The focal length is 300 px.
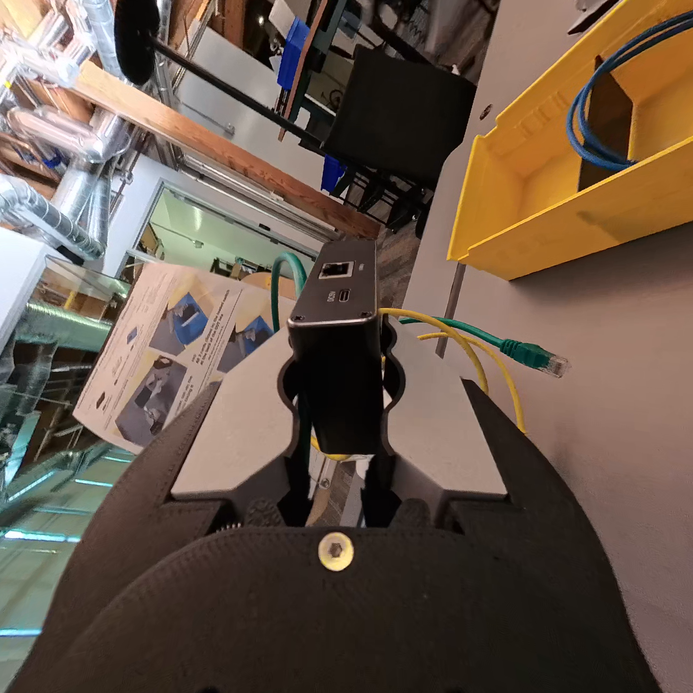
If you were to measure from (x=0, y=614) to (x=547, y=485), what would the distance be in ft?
16.56

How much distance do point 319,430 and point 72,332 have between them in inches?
194.81

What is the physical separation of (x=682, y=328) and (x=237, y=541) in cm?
35.5

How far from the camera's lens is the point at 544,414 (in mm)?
317

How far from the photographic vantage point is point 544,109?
0.38m

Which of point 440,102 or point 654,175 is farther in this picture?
point 440,102

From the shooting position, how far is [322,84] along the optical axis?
2.78m

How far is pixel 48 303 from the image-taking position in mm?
3171

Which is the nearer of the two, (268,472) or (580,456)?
(268,472)

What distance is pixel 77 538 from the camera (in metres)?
4.12

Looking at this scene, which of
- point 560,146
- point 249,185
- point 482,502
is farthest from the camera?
point 249,185

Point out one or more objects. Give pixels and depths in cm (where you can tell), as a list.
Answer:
- green cord [526, 352]
- board [165, 352]: 44.2 cm
- yellow cord [476, 360]
- blue cord [583, 129]
- black switch [336, 337]: 9.0 cm
- yellow bin [526, 222]: 29.6 cm

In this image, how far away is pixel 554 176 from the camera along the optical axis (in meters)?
0.41

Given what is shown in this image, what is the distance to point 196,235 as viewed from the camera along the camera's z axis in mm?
4695

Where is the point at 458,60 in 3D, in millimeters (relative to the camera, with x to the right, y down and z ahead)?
(1053, -2711, 2807)

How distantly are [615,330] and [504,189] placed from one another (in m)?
0.27

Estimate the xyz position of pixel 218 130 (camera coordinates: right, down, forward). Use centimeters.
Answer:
(-193.3, -325.0, 443.4)

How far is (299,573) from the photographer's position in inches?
1.88
